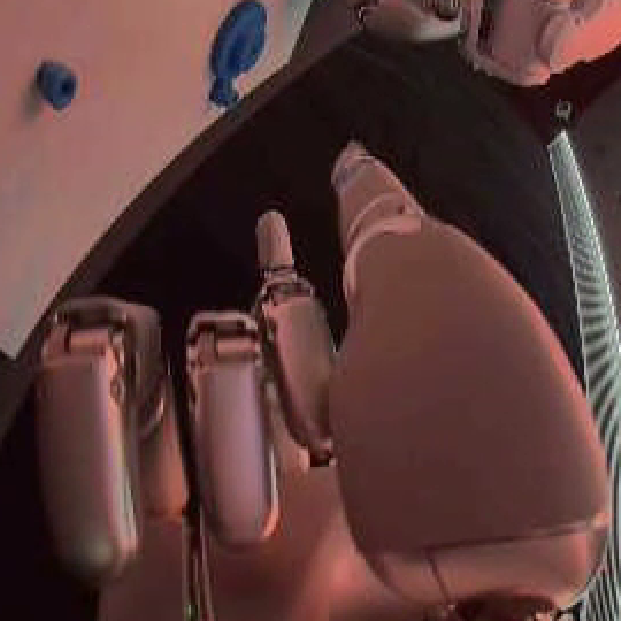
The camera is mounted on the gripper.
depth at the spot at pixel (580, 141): 166.0 centimetres
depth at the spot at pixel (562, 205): 168.7 centimetres
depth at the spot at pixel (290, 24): 30.0 centimetres
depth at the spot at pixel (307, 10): 30.8 centimetres
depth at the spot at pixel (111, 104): 14.8 centimetres
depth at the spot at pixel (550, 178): 173.9 centimetres
